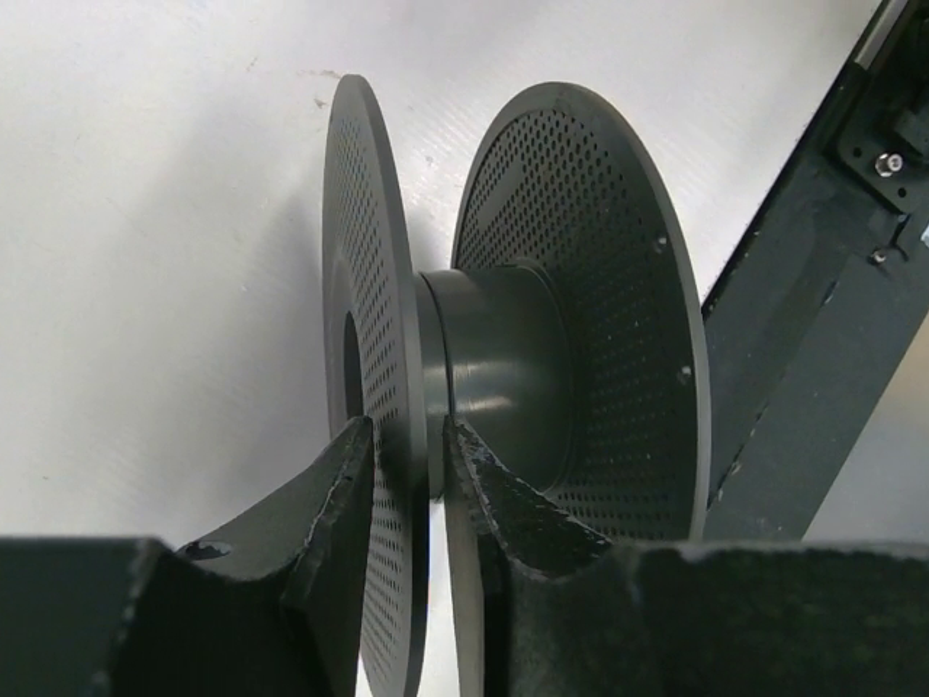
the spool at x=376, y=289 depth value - 6.2 in
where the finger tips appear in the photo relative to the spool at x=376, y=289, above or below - below
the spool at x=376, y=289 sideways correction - left 0.4 in
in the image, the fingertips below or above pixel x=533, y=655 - above
